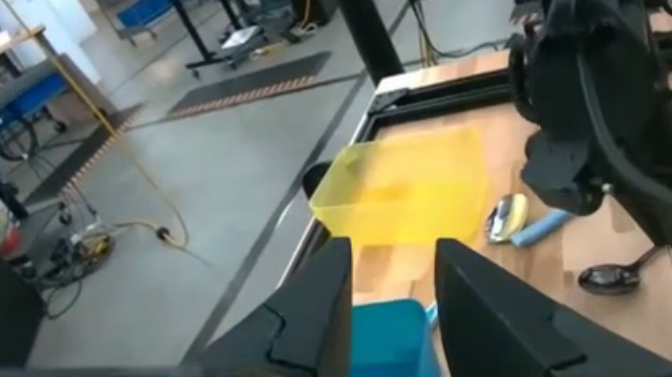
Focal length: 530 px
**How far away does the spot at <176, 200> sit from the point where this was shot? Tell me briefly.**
It's 3.00 meters away.

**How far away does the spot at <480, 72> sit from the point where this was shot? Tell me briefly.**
It's 0.82 meters away.

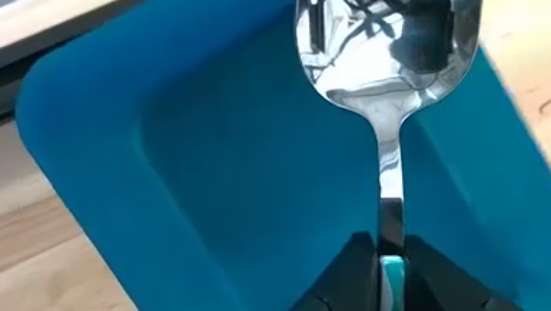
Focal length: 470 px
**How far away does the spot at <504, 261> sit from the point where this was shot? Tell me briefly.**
It's 0.19 meters away.

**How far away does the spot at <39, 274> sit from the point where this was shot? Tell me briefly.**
It's 0.20 meters away.

